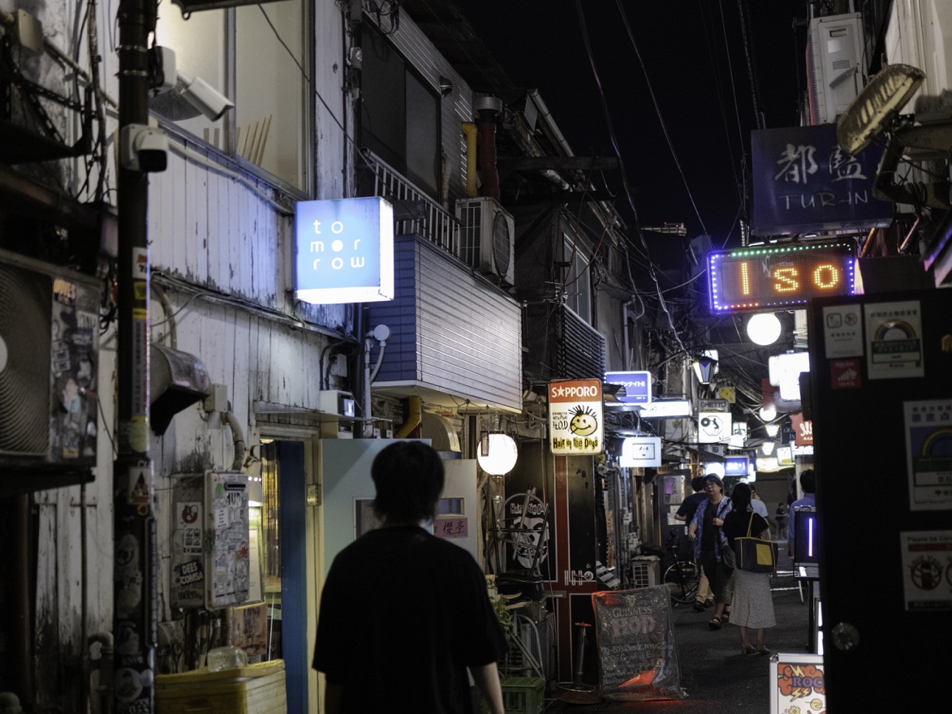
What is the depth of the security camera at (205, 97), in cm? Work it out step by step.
Opposite edges: (178, 76), (225, 113)
Physical size ≈ 39.0 cm
Size in pixels = √((225 − 178)² + (113 − 76)²) = 60 px
Focal length ≈ 1090 px
Depth = focal length × physical size / size in pixels = 1090 × 39.0 / 60 = 708.5 cm
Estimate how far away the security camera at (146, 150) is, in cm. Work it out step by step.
Opposite edges: (154, 121), (154, 172)
Physical size ≈ 25.8 cm
Size in pixels = 172 − 121 = 51 px
Depth = focal length × physical size / size in pixels = 1090 × 25.8 / 51 = 551.4 cm
